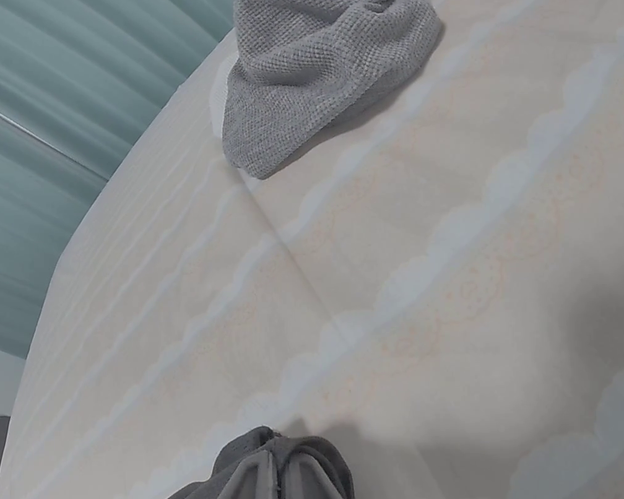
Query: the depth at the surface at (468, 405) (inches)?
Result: 3.3
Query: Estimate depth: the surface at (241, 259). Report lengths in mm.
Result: 191
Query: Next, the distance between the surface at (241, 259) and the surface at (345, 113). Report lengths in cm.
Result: 10.7
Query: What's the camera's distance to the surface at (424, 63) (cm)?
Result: 17.9
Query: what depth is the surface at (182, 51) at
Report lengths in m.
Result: 1.146
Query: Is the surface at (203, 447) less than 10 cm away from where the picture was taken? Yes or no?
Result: No
